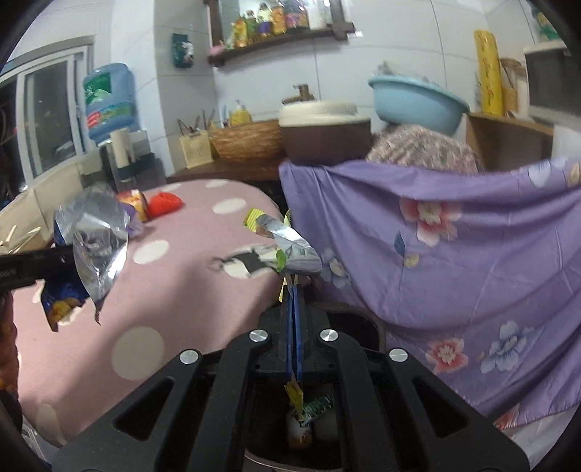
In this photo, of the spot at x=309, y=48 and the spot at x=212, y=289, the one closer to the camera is the spot at x=212, y=289.
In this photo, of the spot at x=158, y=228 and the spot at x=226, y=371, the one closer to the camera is the spot at x=226, y=371.
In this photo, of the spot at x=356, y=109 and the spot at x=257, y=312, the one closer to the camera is the spot at x=257, y=312.
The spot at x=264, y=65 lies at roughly 870 millimeters from the camera.
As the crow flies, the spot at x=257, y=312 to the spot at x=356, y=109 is 676 millimeters.
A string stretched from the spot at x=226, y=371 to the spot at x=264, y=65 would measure 1208 millimeters.
